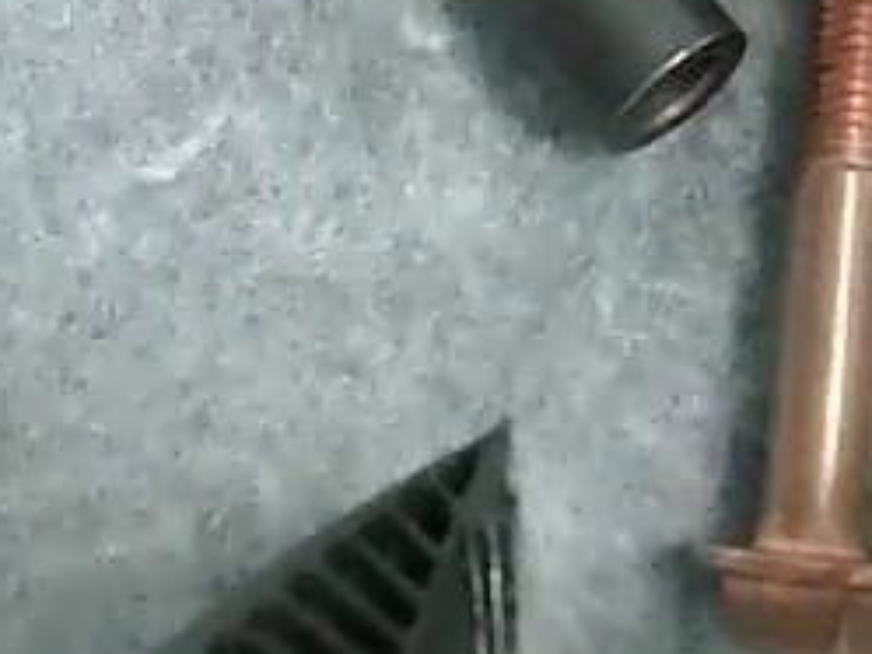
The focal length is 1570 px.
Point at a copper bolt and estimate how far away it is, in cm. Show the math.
Position in the image: (831, 267)
Opposite edges: (810, 652), (813, 19)
Apparent span = sqrt((813 - 810)^2 + (652 - 19)^2) = 633 px
Actual span ≈ 6.1 cm
Distance from the camera = focal length * actual span / apparent span = 1570 * 6.1 / 633 = 15.1 cm
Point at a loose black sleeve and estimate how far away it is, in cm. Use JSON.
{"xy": [586, 19], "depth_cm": 15.1}
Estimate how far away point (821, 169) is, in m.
0.150
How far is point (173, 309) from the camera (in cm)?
17.5
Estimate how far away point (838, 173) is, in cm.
14.9
